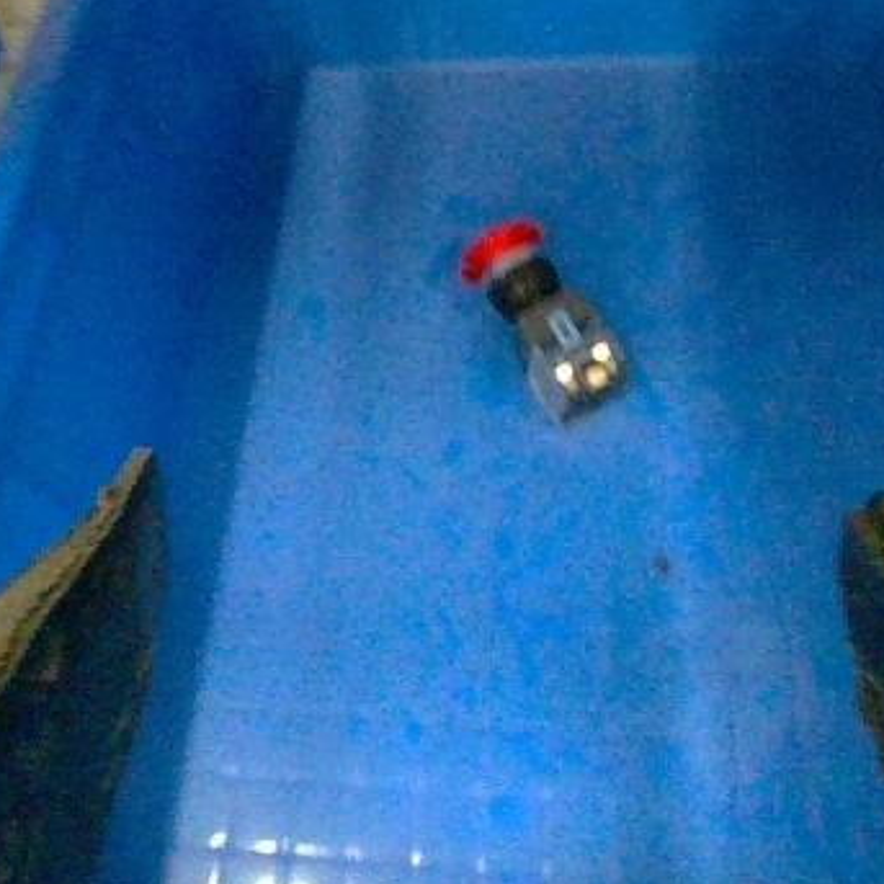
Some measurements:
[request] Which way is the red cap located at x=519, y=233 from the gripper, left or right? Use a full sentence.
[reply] For alignment with the red cap located at x=519, y=233, the direction of travel is right.
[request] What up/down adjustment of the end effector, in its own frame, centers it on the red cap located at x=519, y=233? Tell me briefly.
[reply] It's 12.1cm down.
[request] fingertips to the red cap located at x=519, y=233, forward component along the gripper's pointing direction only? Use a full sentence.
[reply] The forward offset of the red cap located at x=519, y=233 from the gripper's fingertips along the gripper's axis is 30.2cm.
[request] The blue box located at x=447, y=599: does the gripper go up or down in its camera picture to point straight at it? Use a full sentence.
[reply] To line up on the blue box located at x=447, y=599, the camera view shows the gripper should go down.
